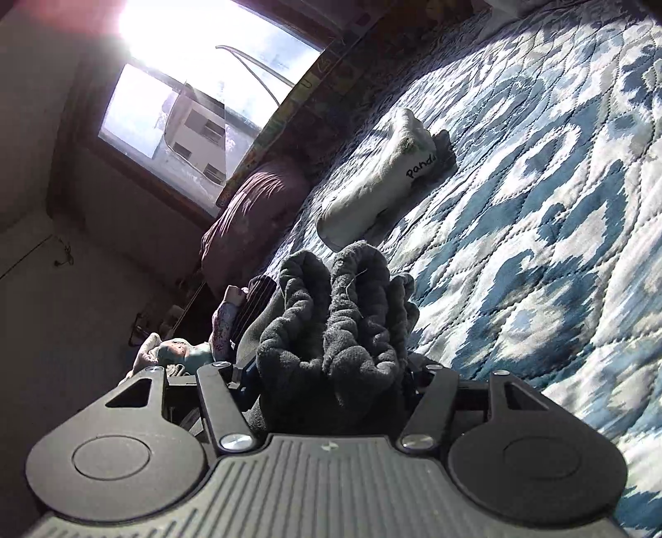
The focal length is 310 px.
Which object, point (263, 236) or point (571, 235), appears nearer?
point (571, 235)

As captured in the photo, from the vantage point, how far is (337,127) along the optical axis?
1626 millimetres

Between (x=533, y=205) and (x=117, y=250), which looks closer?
(x=533, y=205)

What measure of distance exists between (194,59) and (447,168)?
196.4 centimetres

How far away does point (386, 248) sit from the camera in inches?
13.01

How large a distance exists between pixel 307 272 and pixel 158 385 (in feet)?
0.250

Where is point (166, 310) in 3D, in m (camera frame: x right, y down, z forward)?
(-1.240, 0.236, 2.141)

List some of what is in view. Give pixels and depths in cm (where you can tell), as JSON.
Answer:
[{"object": "quilt", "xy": [538, 207], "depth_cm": 15.6}, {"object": "window", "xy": [195, 95]}, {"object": "bunched dark grey sock", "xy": [339, 323], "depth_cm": 10.2}, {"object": "purple pillow", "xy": [253, 215], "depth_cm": 135.7}]

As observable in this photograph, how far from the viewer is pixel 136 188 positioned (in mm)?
1922

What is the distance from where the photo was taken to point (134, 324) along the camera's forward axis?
70.89 inches

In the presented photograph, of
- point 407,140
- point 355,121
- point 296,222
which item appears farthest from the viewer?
point 355,121

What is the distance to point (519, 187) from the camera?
18.4 centimetres

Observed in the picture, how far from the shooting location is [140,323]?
183.4 centimetres

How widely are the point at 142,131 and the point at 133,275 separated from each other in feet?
3.765

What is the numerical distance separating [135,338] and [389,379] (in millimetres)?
2184

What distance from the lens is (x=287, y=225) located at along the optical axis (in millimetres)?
1347

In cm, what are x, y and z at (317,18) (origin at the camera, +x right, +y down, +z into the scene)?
(-5.2, -143.5, 124.0)

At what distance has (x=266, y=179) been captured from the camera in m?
1.443
